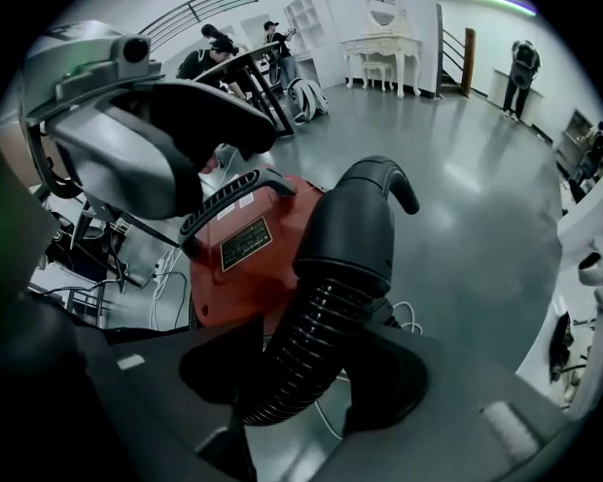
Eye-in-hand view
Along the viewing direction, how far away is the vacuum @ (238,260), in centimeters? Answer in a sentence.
In camera coordinates, the vacuum @ (238,260) has a depth of 12.7 cm.
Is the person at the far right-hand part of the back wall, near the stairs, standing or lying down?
That person is standing upright.
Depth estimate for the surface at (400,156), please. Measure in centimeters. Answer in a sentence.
Measured from the camera, the surface at (400,156) is 68.8 cm away.
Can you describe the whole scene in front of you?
I see a wide room with a shiny grey floor and white walls, with a red machine with a black handle and a ribbed black hose close to me. Several people are in the background, near a dark table on the left and along the right side. A white vanity table with a mirror stands against the far wall.
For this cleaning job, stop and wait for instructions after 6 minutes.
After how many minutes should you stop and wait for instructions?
I should stop and wait after 6 minutes.
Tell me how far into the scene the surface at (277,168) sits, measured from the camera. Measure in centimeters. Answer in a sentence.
The surface at (277,168) has a depth from the camera of 93.7 cm.
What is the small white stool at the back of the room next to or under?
The small white stool is tucked at the white vanity table, below its mirror.
